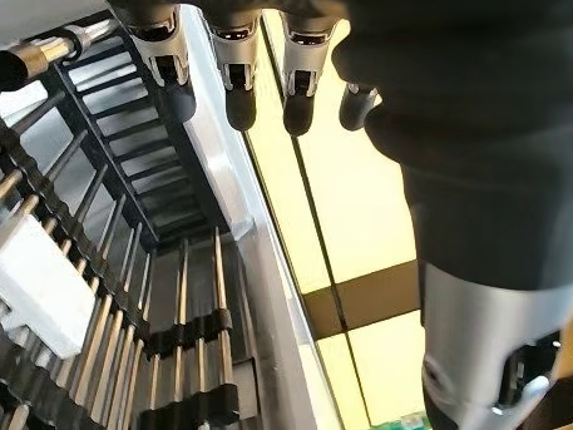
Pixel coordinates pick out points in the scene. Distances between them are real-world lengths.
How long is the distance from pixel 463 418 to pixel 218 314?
216 millimetres

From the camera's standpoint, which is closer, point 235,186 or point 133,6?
point 133,6

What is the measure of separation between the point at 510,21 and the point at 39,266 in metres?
0.197

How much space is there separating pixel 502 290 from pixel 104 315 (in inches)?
9.18

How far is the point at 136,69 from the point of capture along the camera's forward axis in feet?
1.032

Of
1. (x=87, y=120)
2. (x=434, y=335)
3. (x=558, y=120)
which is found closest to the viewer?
(x=558, y=120)

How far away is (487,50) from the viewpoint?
0.167 ft

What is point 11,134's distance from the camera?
0.672 ft

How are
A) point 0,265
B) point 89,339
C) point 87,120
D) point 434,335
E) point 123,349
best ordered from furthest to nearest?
point 87,120
point 123,349
point 89,339
point 0,265
point 434,335

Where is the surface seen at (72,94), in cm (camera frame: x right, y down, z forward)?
(-16.8, -9.4, 29.9)

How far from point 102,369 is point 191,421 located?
60 mm

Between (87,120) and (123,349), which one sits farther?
(87,120)

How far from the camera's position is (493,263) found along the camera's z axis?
65 millimetres

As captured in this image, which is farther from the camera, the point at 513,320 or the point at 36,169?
the point at 36,169

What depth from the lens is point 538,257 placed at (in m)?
0.062

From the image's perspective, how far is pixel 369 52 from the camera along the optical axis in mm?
62

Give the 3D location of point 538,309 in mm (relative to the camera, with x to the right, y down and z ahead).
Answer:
(41, 16, 68)

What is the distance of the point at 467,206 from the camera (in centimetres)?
6.3

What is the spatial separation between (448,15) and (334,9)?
0.020 m

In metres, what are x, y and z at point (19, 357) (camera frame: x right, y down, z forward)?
(-0.112, 0.060, 0.157)

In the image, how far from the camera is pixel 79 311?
19.6cm

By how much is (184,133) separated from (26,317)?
21.9 centimetres

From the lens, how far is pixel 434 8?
0.170 ft
